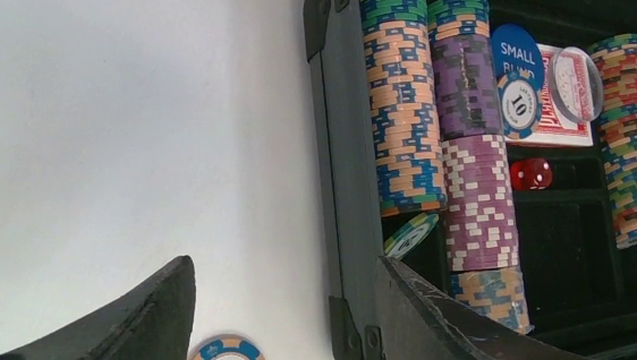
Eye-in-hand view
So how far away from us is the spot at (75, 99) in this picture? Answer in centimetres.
around 20.2cm

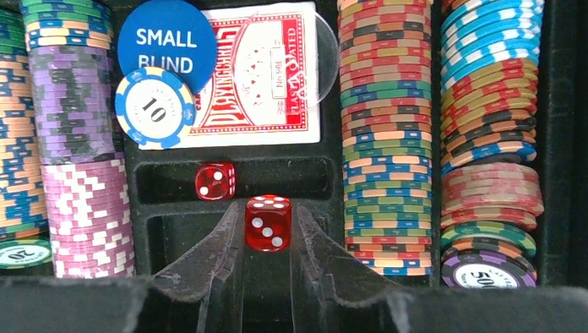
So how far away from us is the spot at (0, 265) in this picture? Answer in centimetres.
around 19.3cm

